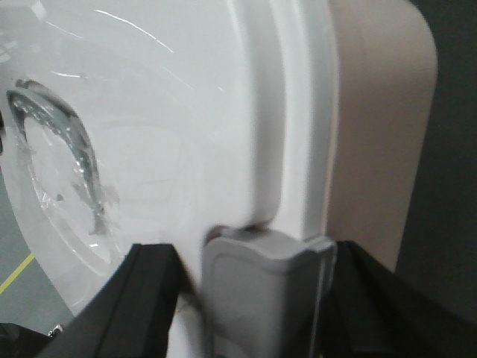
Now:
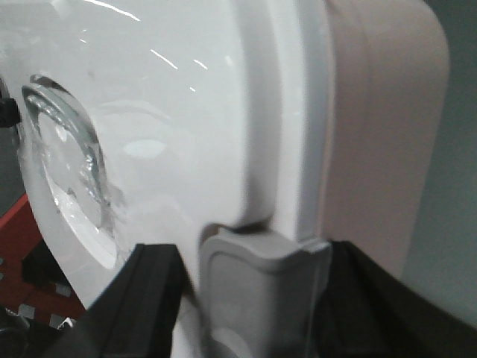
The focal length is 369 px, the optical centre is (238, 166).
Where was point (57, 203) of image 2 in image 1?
[44, 210]
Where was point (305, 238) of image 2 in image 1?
[310, 237]
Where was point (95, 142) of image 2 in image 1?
[88, 146]
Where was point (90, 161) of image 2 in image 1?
[82, 166]
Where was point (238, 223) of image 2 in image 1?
[243, 224]
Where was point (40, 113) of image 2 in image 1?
[26, 118]
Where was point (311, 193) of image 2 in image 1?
[320, 192]
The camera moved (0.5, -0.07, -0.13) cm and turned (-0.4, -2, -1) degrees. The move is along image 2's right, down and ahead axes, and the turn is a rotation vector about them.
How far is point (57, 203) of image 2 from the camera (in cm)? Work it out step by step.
In image 1: (44, 210)
Lens distortion: small
Corrected for the turn = (44, 210) rotated by (0.4, 2, 1) degrees = (60, 203)
Shift in x = 60 − 57 = 3 px, too small to triangulate
Depth by eye ≈ 32.1 cm
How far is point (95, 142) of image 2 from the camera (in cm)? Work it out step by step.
In image 1: (88, 146)
Lens distortion: small
Corrected for the turn = (88, 146) rotated by (0.4, 2, 1) degrees = (103, 141)
Shift in x = 103 − 95 = 8 px, too small to triangulate
Depth by eye ≈ 17.3 cm
